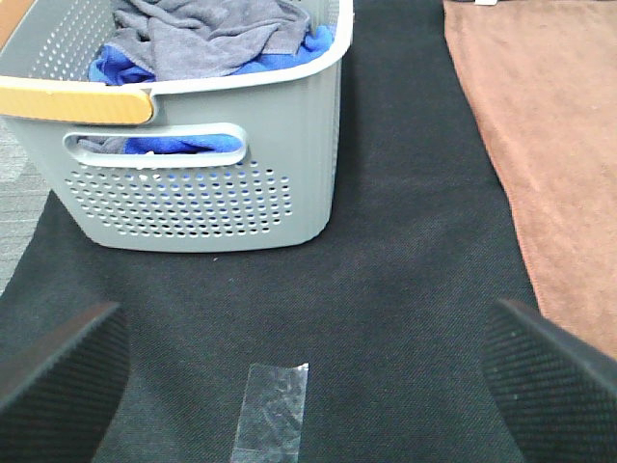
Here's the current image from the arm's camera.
(1) Estimate depth: the spot at (x=173, y=378).
1. 110 millimetres 2. 199 millimetres 3. 61 millimetres 4. 359 millimetres
Solution: 4
(2) Can you tell how far the spot at (x=52, y=367) is from the camera?
1. 744 millimetres 2. 364 millimetres 3. 178 millimetres 4. 87 millimetres
Solution: 4
(3) Estimate depth: the spot at (x=71, y=59).
1. 1000 millimetres 2. 450 millimetres 3. 671 millimetres 4. 1490 millimetres
Solution: 2
